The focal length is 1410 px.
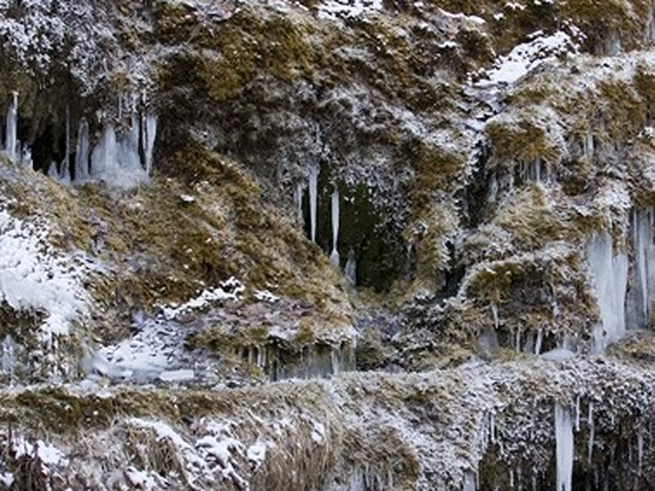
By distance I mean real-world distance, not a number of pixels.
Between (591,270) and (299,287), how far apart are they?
2.55 meters

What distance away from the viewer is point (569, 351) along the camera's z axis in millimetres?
11763

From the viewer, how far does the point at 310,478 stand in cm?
953

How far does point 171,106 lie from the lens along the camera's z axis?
12.9 meters

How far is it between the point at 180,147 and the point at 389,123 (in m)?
2.01

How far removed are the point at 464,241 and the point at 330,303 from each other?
1.44m

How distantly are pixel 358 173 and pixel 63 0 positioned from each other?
3084 millimetres

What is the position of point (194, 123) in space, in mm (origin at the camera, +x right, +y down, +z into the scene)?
(-1209, -1109, 12962)

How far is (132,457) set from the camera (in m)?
8.74

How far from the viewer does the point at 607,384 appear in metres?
11.4

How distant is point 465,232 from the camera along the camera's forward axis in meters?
13.0

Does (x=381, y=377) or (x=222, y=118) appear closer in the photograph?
(x=381, y=377)

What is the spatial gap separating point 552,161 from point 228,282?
3183mm

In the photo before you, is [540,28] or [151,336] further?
[540,28]

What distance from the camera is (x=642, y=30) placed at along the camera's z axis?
14.8m

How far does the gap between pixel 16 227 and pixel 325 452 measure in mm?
3593

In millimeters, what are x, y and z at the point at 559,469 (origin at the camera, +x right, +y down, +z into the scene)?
(1828, 1768, 11014)

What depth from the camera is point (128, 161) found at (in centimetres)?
1280

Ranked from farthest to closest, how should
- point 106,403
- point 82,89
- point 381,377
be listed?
point 82,89 > point 381,377 > point 106,403

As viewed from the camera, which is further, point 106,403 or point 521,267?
point 521,267

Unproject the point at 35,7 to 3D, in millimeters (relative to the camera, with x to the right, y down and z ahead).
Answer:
(-2529, -2060, 12449)

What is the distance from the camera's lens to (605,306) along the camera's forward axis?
12.1m

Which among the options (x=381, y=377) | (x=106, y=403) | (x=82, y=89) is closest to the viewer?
(x=106, y=403)
